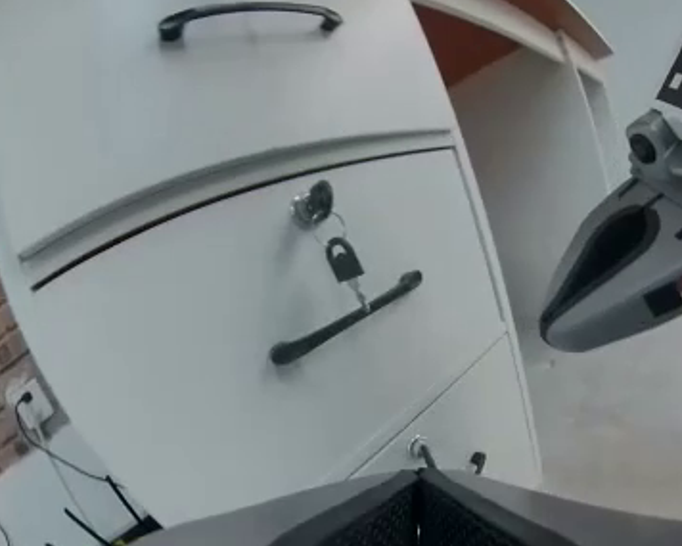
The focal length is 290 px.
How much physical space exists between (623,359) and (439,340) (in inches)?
21.72

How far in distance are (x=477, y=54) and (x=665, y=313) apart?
0.696m

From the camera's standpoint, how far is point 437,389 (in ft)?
0.718

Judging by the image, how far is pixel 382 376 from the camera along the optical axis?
0.651 feet

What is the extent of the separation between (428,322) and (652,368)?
556 mm

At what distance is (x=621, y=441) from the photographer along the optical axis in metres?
0.259

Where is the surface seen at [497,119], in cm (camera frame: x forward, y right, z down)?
(65.0, 37.5, -41.3)

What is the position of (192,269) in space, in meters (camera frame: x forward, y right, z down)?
(0.155, -0.079, -0.004)

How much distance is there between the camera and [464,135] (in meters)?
0.755

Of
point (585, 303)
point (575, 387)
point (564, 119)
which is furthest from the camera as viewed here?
point (564, 119)

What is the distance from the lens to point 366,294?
19.9cm

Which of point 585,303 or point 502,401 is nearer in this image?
point 585,303

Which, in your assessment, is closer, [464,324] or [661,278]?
[661,278]

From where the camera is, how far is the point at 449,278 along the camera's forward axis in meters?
0.236

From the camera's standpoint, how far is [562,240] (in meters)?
0.601

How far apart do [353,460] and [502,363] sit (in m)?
0.187

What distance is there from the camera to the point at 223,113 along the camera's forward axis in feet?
0.544

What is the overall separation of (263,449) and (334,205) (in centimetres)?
15.7

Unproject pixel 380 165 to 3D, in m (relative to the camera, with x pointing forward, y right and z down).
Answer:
(0.212, 0.026, -0.080)

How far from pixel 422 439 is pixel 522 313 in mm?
760

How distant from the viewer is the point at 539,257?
2.212 ft

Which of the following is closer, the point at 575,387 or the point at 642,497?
the point at 642,497

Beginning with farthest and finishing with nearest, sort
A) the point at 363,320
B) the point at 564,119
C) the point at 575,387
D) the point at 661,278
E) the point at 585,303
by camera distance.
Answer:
the point at 564,119 > the point at 575,387 > the point at 363,320 > the point at 585,303 > the point at 661,278
